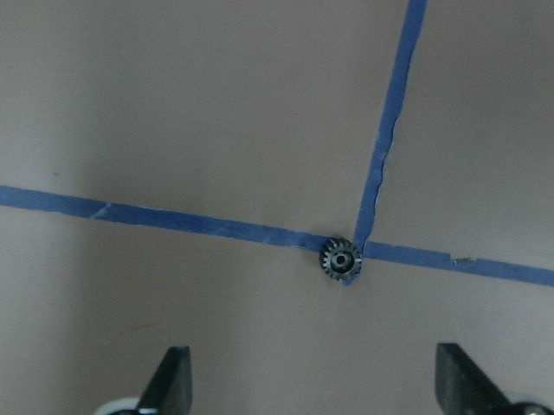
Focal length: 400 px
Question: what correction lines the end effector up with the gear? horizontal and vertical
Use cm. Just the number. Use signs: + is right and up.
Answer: (2.0, 2.4)

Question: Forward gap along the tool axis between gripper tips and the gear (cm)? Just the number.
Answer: 6.3

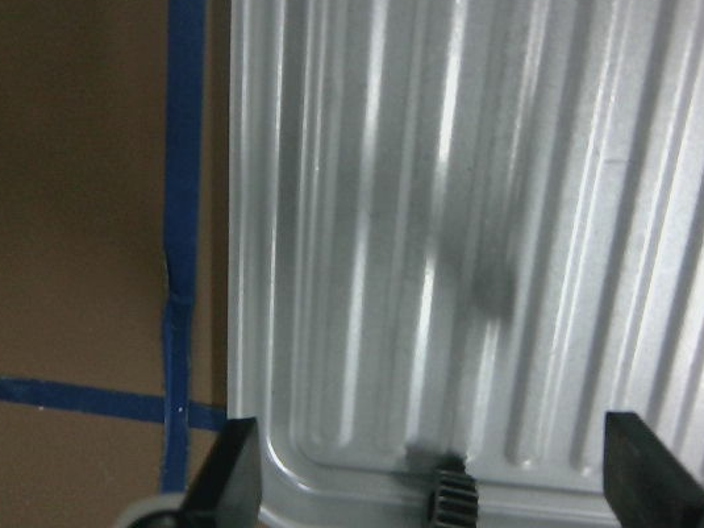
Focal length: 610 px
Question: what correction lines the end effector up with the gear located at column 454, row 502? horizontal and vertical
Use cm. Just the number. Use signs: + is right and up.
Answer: (1.0, -3.6)

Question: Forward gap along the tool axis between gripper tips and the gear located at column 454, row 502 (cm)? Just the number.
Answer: 2.6

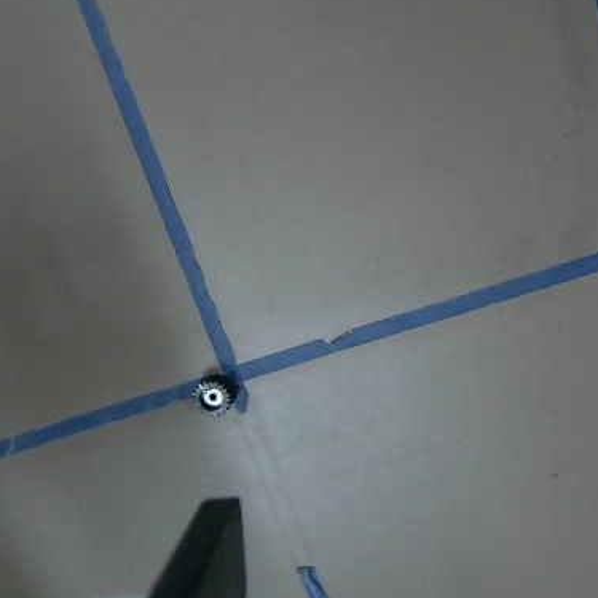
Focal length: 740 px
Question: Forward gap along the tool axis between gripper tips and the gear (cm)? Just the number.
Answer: 24.1

